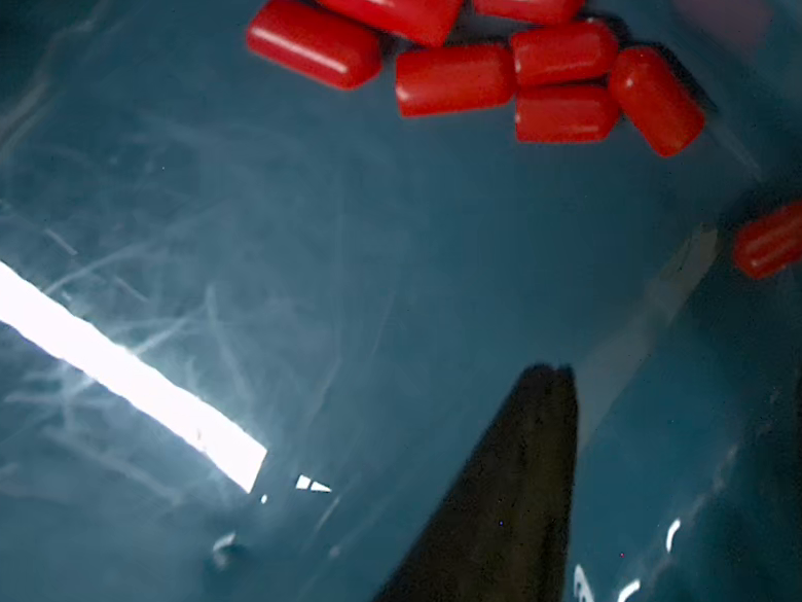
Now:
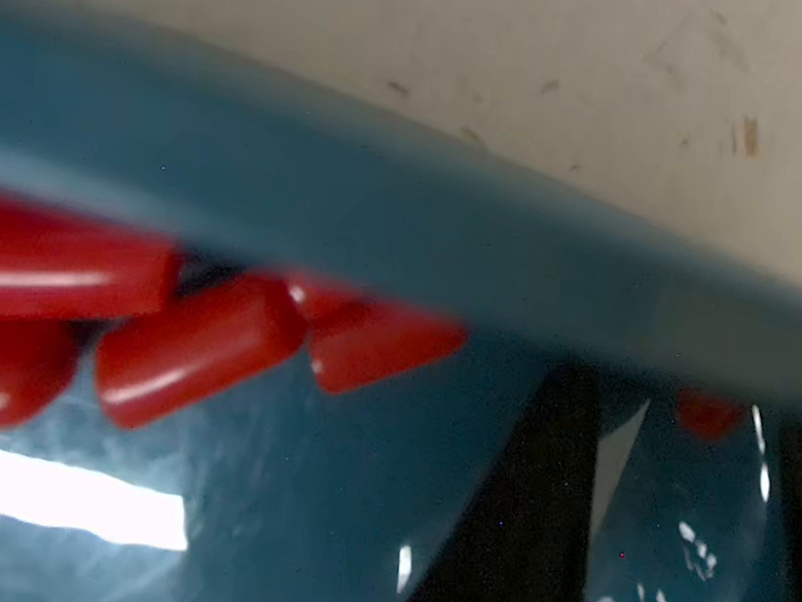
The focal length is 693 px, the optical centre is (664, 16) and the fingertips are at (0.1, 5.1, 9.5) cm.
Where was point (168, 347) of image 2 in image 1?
[434, 70]
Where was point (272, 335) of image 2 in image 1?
[498, 85]
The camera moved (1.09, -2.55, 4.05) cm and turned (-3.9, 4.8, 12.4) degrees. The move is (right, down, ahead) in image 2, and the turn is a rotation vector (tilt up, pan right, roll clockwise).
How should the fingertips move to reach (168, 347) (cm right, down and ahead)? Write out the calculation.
Match in image 1: (434, 70)
Lens distortion: small
Corrected for the turn = (434, 70) rotated by (3.9, -4.8, -12.4) degrees = (382, 80)
Disparity in y = 80 - 347 = -267 px
Pixels from centre = 80 - 16 = 64 px
Depth = (focal length * move down - pixels from centre * move ahead) / disparity = (693 * (-2.55) - 64 * 4.05) / (-267) = (-1767.15 - 259.2) / (-267) = -2026.35 / (-267) = 7.6 cm
Right of the camera ~ -5.5 cm
Down from the camera ~ 3.4 cm
From the fingertips = (right, down, depth) - fingertips = (-5.5, 3.4, 7.6) - (0.1, 5.1, 9.5) = (-5.6, -1.7, -1.9) cm
Between the fingers? no
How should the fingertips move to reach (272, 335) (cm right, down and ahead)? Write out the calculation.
Match in image 1: (498, 85)
Lens distortion: small
Corrected for the turn = (498, 85) rotated by (3.9, -4.8, -12.4) degrees = (451, 80)
Disparity in y = 80 - 335 = -255 px
Pixels from centre = 80 - 16 = 64 px
Depth = (focal length * move down - pixels from centre * move ahead) / disparity = (693 * (-2.55) - 64 * 4.05) / (-255) = (-1767.15 - 259.2) / (-255) = -2026.35 / (-255) = 7.9 cm
Right of the camera ~ -4.5 cm
Down from the camera ~ 3.4 cm
From the fingertips = (right, down, depth) - fingertips = (-4.5, 3.4, 7.9) - (0.1, 5.1, 9.5) = (-4.6, -1.7, -1.6) cm
Between the fingers? no
